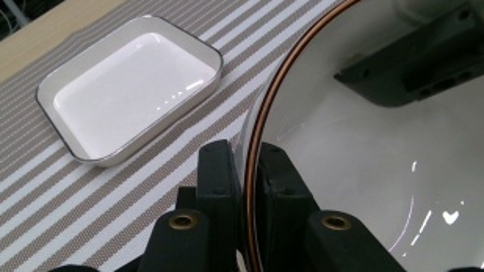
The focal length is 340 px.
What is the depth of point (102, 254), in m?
0.23
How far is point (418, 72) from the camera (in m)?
0.09
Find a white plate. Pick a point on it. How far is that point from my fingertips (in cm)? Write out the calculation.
Where the fingertips would meet: at (238, 175), depth ≈ 11.4 cm
White plate: at (113, 96), depth ≈ 32.6 cm
Forward = object depth − fingertip depth = 32.6 − 11.4 = 21.2 cm
Right of the fingertips ≈ -10.2 cm
Down from the fingertips ≈ -6.2 cm
Distance = √(forward² + right² + down²) = √(21.2² + (-10.2)² + (-6.2)²) = 24.3 cm
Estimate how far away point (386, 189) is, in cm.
15.3
